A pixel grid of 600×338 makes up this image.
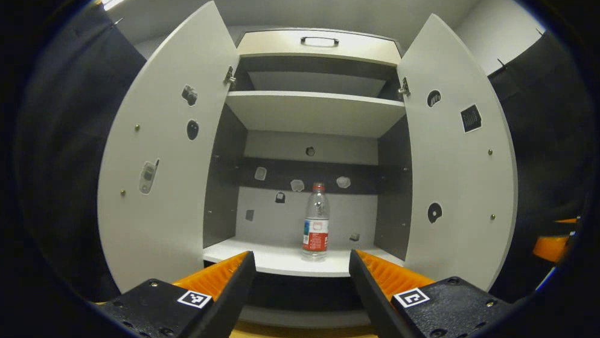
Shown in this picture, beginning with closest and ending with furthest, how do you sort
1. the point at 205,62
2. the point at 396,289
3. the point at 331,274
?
the point at 396,289
the point at 205,62
the point at 331,274

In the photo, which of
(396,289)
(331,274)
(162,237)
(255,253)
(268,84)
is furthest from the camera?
(268,84)

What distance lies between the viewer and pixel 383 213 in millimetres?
592

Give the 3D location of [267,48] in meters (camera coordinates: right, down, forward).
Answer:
(-0.104, -0.420, 0.483)

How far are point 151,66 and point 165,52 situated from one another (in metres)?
0.05

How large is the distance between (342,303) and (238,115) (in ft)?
2.67

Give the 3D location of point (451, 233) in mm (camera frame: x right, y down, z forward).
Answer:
(256, 129, 237)

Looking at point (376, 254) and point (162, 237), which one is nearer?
point (162, 237)

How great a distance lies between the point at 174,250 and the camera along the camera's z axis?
286 millimetres

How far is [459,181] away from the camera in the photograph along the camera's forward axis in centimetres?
24.0

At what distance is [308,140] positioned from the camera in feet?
2.35

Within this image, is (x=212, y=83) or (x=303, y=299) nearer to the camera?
(x=212, y=83)

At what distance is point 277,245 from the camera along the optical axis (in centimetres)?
62.1

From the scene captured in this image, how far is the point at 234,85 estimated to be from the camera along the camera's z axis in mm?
496

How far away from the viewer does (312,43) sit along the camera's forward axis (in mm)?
477

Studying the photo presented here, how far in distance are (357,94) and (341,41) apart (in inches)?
9.86

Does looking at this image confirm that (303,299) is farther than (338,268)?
Yes

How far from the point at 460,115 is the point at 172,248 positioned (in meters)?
0.58

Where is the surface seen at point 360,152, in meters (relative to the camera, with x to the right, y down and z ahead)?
(0.226, -0.071, 0.699)

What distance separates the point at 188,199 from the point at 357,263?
0.35 metres

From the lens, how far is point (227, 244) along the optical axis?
1.778 ft

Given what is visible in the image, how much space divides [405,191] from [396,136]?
0.19m

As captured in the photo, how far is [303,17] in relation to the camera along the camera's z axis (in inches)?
56.01
